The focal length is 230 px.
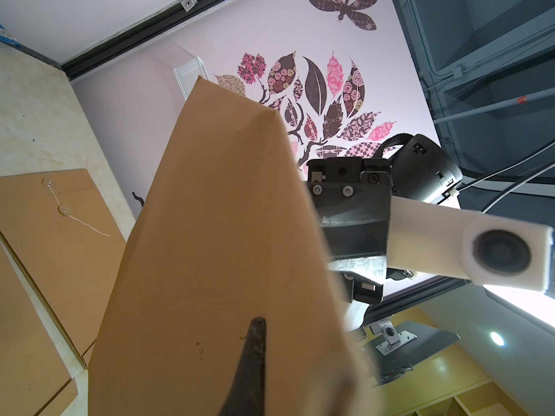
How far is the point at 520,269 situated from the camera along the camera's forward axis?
12.9 centimetres

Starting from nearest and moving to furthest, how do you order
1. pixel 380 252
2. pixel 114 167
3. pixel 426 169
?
pixel 380 252
pixel 426 169
pixel 114 167

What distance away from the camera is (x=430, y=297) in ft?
2.545

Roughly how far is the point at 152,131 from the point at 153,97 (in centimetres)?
9.3

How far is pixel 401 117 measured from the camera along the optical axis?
0.717 meters

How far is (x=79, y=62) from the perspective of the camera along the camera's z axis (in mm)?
629

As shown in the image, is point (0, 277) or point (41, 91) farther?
point (41, 91)

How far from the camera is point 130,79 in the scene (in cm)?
66.3

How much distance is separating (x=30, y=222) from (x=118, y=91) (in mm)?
461

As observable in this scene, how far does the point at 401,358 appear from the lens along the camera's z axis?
64.8 centimetres

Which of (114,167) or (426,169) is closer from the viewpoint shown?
(426,169)

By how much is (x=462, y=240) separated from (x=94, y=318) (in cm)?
57.1

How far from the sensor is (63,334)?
0.371 m

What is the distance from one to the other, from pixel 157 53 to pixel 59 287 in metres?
0.622

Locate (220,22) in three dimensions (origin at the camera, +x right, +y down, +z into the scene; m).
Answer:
(-0.170, -0.514, 0.658)

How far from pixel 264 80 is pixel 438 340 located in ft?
2.691

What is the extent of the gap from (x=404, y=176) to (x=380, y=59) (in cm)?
63.1

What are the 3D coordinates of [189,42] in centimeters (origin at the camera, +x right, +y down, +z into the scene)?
(-26.3, -46.3, 66.1)

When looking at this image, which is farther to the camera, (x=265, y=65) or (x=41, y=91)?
(x=265, y=65)

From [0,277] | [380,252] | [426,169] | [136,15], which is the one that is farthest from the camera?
[136,15]

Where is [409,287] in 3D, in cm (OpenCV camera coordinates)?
(42.5, 24.1, 79.3)

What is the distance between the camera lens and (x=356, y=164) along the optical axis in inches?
7.16

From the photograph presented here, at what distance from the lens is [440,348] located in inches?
23.90
